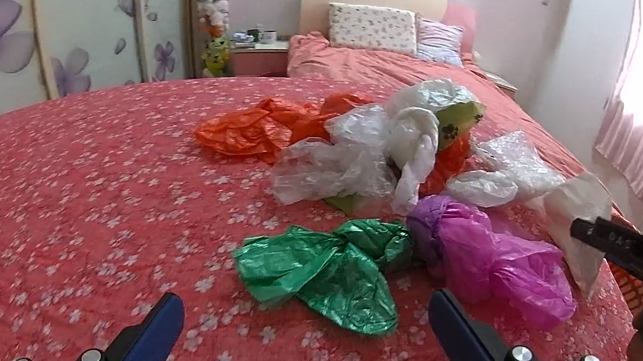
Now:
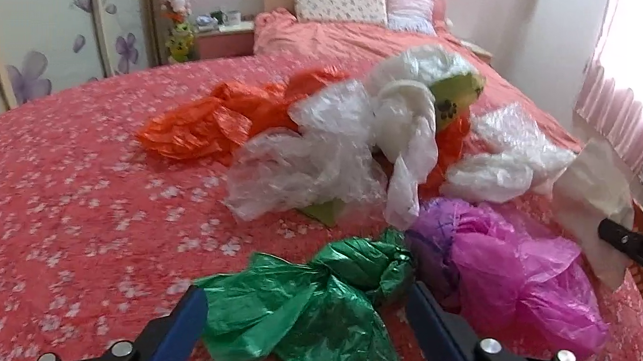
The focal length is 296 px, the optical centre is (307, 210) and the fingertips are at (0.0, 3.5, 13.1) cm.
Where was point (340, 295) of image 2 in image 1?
[353, 255]
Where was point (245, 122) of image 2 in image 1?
[286, 132]
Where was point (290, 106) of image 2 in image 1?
[326, 120]
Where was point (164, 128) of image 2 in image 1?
[217, 130]
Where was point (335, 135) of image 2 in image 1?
[359, 144]
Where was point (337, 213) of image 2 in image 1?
[356, 205]
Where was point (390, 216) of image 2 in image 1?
[396, 207]
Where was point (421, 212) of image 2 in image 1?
[418, 203]
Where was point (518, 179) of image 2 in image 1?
[503, 190]
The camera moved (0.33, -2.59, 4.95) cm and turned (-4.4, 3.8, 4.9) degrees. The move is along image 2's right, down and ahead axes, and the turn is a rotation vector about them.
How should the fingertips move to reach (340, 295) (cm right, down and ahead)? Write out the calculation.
In image 1: (353, 255)
Lens distortion: small
Without the rotation = (353, 255) rotated by (4.4, -3.8, -4.9) degrees = (335, 229)
Parallax in y = 229 - 295 = -66 px
Pixels from centre = 229 - 210 = 19 px
Depth = (focal length * move down - pixels from centre * move ahead) / parallax = (296 * (-2.59) - 19 * 4.95) / (-66) = (-766.64 - 94.05) / (-66) = -860.69 / (-66) = 13.0 cm
Right of the camera: about 1.5 cm
Down from the camera: about 3.9 cm
Offset = (right, down, depth) - fingertips = (1.5, 3.9, 13.0) - (0.0, 3.5, 13.1) = (1.5, 0.4, -0.1) cm
Would closing now pinch that exact spot? yes
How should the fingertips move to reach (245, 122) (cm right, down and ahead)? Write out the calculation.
In image 1: (286, 132)
Lens distortion: too large to triangulate
Depth: about 23.4 cm
Right of the camera: about -5.2 cm
Down from the camera: about -7.3 cm
Offset = (right, down, depth) - fingertips = (-5.2, -7.3, 23.4) - (0.0, 3.5, 13.1) = (-5.2, -10.8, 10.3) cm
Would closing now pinch that exact spot? no
